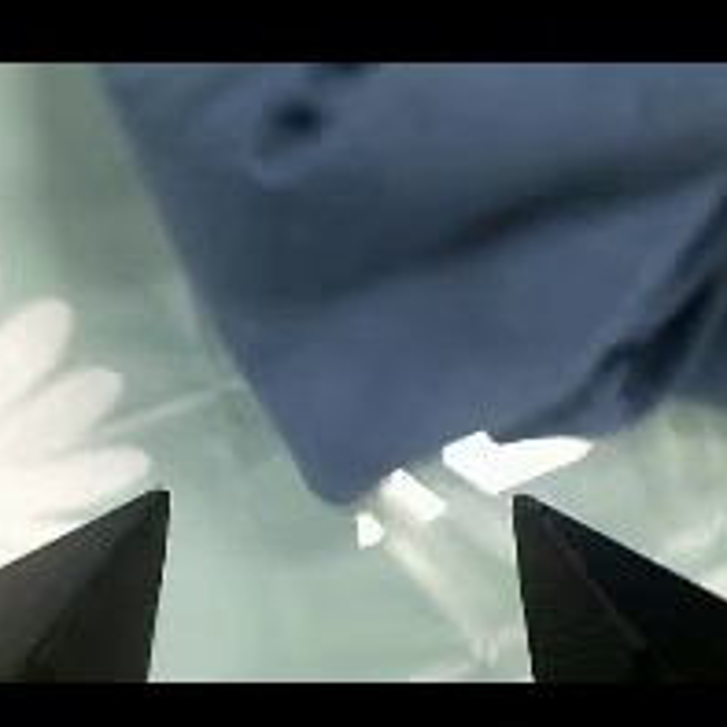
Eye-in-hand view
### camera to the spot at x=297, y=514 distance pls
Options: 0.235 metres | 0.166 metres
0.235 metres

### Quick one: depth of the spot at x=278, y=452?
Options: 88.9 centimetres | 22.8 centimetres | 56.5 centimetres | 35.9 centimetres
22.8 centimetres

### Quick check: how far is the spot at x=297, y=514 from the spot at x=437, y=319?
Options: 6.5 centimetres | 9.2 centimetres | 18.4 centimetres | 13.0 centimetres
6.5 centimetres

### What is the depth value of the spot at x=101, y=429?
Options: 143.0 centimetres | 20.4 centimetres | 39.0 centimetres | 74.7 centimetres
20.4 centimetres

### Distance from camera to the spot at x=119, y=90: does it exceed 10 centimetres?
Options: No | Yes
Yes

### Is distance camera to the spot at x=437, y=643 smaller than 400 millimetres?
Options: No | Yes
Yes

